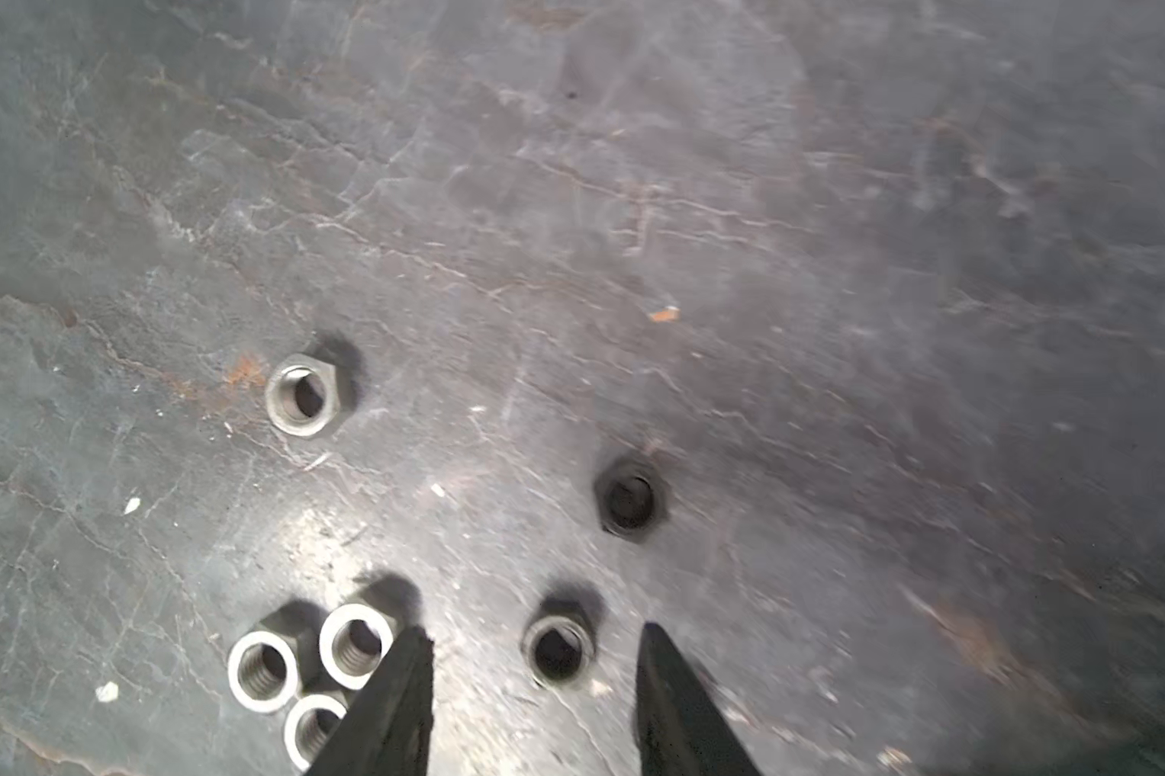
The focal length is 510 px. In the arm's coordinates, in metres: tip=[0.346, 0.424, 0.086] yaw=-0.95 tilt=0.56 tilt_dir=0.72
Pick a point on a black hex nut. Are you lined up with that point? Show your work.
Black hex nut: pixel (630, 491)
Where the gripper would land: (551, 568)
Error right in the image ~ 0.024 m
Error up in the image ~ 0.023 m
Image right, in the arm's axes = (cos(yaw), sin(yaw)) = (cos(-0.95), sin(-0.95)) = (0.582, -0.813)
Image up, in the arm's axes = (-sin(yaw), cos(yaw)) = (0.813, 0.582)
Move = error right * image right + error up * image up = 0.024 * (0.582, -0.813) + 0.023 * (0.813, 0.582) = (0.033, -0.006) m
Goal = tip + move = (0.346, 0.424) + (0.033, -0.006) = (0.379, 0.418) m
Length of the move = sqrt(0.033**2 + (-0.006)**2) = 0.034 m
Lined up (within 0.02 m)? 0.034 >= 0.02, so no
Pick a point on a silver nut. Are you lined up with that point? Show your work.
Silver nut: pixel (310, 402)
Where the gripper would land: (551, 568)
Error right in the image ~ -0.081 m
Error up in the image ~ 0.050 m
Image right, in the arm's axes = (cos(yaw), sin(yaw)) = (cos(-0.95), sin(-0.95)) = (0.582, -0.813)
Image up, in the arm's axes = (-sin(yaw), cos(yaw)) = (0.813, 0.582)
Move = error right * image right + error up * image up = -0.081 * (0.582, -0.813) + 0.050 * (0.813, 0.582) = (-0.006, 0.095) m
Goal = tip + move = (0.346, 0.424) + (-0.006, 0.095) = (0.340, 0.519) m
Length of the move = sqrt((-0.006)**2 + 0.095**2) = 0.095 m
Lined up (within 0.02 m)? 0.095 >= 0.02, so no
